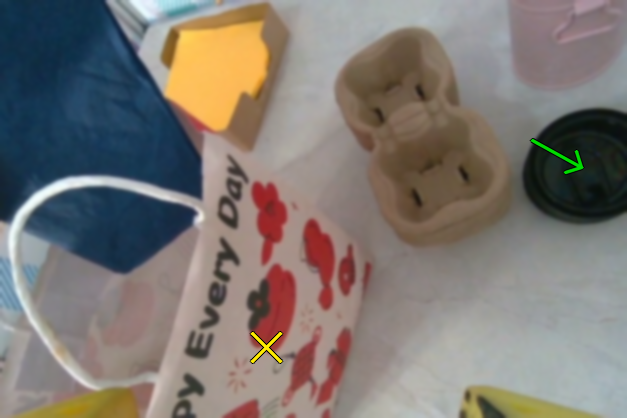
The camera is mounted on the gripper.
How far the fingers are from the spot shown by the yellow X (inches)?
About 6.8 inches.
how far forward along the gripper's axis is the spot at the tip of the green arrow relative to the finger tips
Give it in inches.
About 10.7 inches.
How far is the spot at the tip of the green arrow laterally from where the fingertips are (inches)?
9.4 inches to the right.
